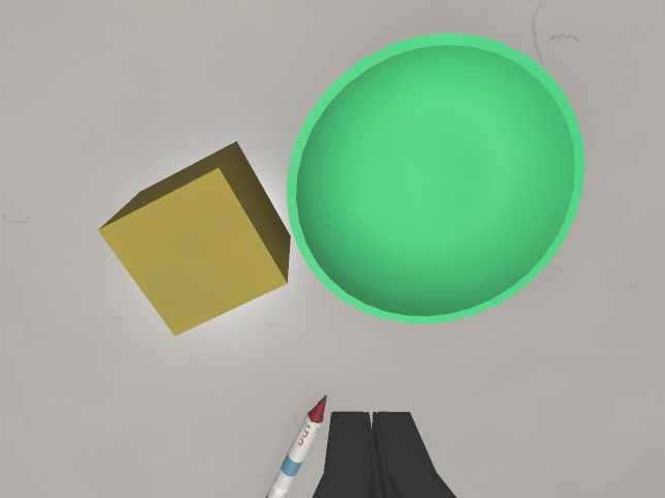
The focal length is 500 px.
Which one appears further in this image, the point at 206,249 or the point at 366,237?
the point at 366,237

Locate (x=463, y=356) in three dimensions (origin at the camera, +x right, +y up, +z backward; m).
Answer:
(0.054, -0.044, -0.206)

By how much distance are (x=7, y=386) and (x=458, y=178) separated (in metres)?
0.194

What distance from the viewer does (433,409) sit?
21.6 cm

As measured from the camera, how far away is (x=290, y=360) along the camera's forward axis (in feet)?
0.665

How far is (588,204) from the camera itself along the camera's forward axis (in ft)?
0.602

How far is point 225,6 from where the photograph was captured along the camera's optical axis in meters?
0.152

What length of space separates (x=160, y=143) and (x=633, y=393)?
0.217 metres

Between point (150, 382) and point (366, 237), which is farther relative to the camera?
point (150, 382)

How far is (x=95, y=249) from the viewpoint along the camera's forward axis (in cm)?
18.0

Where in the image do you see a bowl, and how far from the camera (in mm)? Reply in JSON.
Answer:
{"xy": [435, 178], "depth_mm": 173}

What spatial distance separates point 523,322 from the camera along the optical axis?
0.660ft

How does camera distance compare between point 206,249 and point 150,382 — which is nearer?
point 206,249

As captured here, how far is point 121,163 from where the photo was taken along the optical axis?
16.9 cm

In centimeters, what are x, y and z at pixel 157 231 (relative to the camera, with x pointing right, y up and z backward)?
(-4.9, 0.5, -13.8)

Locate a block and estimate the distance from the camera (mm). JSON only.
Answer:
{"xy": [202, 240], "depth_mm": 140}

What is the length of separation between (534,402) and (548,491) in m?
0.054

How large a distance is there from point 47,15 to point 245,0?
6.0 centimetres

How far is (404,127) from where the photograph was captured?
0.542 ft
